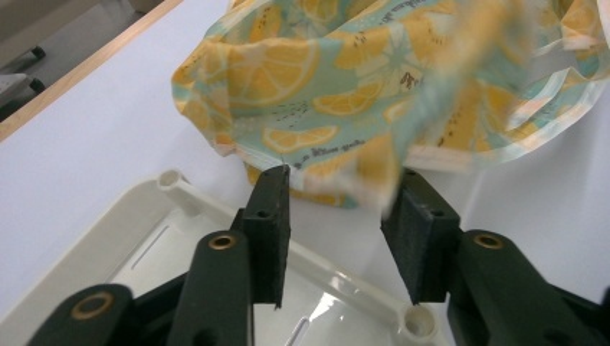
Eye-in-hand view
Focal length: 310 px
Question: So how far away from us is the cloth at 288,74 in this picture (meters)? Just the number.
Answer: 0.161

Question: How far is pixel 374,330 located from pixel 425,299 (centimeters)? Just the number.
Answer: 9.4

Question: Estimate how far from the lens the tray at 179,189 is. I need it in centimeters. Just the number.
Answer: 19.3

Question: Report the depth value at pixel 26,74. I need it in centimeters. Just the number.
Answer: 144.3

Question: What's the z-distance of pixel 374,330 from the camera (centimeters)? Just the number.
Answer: 16.0

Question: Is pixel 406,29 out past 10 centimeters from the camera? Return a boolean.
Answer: true

